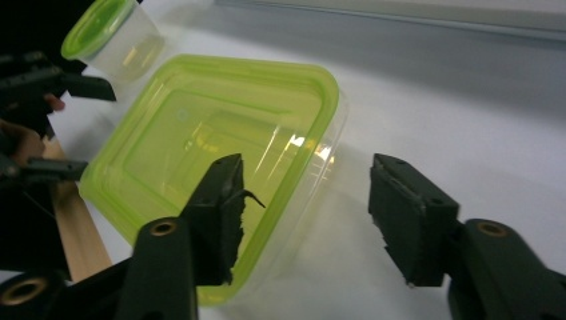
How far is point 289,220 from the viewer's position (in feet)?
0.529

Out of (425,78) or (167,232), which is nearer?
(167,232)

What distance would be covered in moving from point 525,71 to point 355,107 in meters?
0.080

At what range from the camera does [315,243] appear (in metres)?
0.149

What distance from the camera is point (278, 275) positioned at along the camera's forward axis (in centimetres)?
15.2

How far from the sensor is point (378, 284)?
12.7 centimetres

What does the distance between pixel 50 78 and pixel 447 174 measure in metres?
0.302

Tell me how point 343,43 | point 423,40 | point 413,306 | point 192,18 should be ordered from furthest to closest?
point 192,18 > point 343,43 > point 423,40 > point 413,306

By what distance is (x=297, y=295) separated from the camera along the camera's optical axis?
0.142 meters

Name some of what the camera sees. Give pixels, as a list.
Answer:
- rectangular container (187, 146)

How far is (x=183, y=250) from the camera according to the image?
61 millimetres

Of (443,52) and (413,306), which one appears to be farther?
(443,52)

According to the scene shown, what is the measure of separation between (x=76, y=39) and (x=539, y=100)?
39.7 cm

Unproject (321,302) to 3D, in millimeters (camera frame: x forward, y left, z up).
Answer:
(136, -18, -67)

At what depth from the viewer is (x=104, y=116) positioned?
1.080ft

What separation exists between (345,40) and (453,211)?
0.526 ft

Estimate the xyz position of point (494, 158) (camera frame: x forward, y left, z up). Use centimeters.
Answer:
(12.5, -9.2, 0.1)

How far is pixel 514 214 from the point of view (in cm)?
11.4
